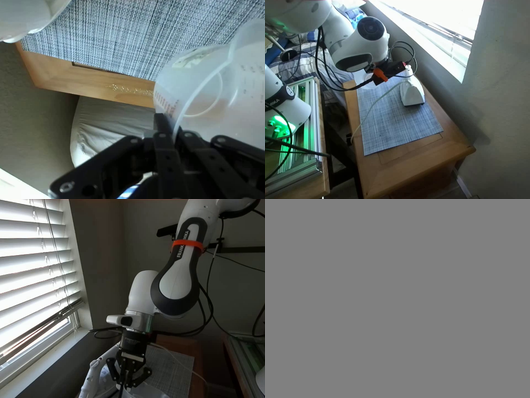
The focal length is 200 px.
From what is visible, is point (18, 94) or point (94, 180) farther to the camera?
point (18, 94)

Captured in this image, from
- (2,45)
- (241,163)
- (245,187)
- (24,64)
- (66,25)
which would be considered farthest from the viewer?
(2,45)

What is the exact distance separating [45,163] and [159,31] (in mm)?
647

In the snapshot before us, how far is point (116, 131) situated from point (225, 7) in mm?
472

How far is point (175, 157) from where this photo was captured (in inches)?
3.86

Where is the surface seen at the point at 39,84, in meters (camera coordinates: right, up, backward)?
(-0.165, 0.027, -0.357)

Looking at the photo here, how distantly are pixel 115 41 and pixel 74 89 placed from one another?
140mm

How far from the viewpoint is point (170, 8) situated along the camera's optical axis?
20.9 cm

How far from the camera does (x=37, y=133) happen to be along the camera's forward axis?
58.1cm

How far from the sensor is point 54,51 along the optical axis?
280 mm

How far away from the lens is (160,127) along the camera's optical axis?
0.142m

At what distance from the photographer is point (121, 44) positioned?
0.843ft

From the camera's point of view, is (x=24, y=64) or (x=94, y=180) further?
(x=24, y=64)

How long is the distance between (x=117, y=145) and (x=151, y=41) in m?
0.166

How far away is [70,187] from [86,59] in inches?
8.86

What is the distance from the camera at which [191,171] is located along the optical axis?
99 mm

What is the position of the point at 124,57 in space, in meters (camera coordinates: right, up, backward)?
(-0.011, 0.057, -0.275)

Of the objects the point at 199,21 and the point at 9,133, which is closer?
the point at 199,21

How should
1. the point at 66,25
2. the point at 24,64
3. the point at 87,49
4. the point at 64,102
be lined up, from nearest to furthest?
1. the point at 66,25
2. the point at 87,49
3. the point at 24,64
4. the point at 64,102

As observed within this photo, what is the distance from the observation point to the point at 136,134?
1.999 feet

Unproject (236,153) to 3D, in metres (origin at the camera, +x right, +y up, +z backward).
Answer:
(0.056, -0.029, -0.110)

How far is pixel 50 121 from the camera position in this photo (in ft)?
2.102
